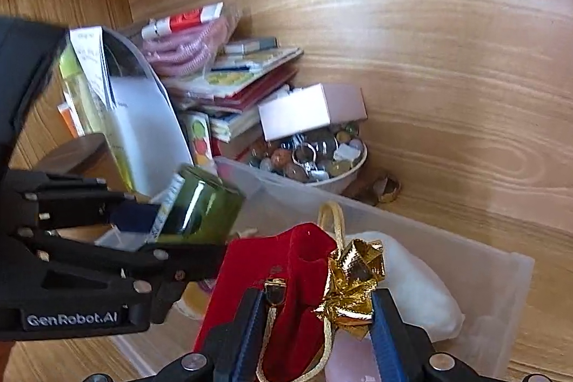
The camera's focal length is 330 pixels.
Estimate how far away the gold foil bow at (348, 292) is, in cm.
12.7
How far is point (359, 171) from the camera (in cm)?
30.5
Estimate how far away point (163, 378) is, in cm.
6.7
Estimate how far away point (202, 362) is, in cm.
7.5
